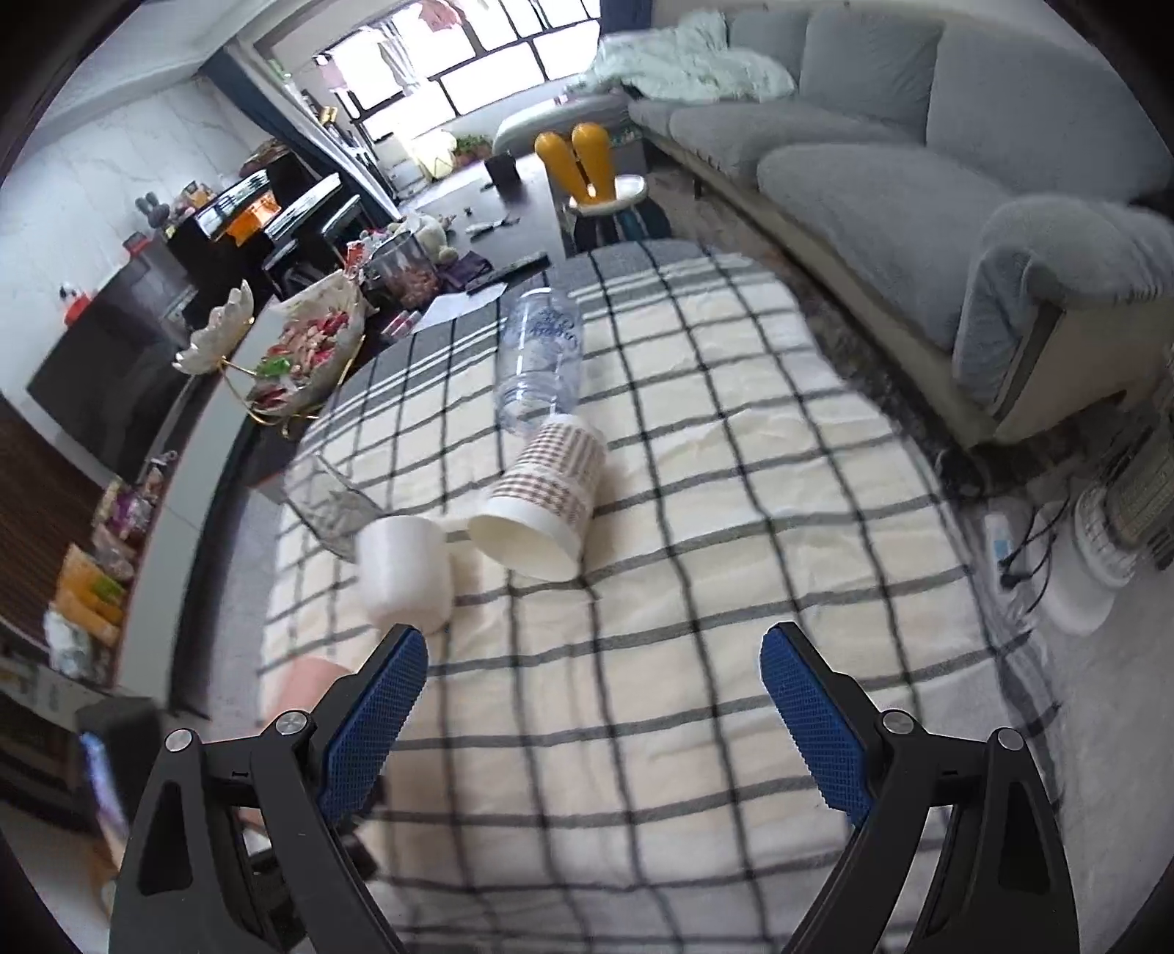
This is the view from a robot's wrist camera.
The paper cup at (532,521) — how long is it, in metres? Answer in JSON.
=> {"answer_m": 0.106}
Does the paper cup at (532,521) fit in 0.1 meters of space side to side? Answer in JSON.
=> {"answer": true}
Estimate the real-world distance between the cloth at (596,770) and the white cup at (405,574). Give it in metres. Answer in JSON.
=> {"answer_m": 0.167}
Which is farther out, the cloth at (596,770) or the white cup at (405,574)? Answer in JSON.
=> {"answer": "white cup"}
